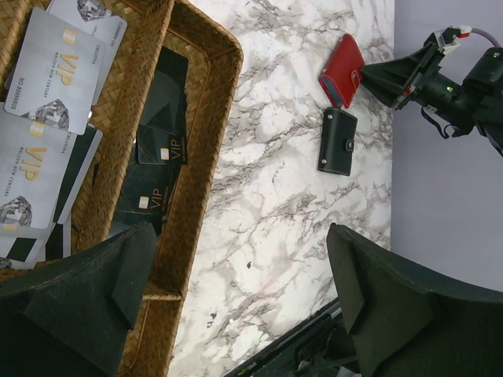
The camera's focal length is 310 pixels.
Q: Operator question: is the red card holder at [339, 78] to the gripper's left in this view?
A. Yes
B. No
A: B
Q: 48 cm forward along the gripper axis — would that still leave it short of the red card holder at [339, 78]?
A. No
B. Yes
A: A
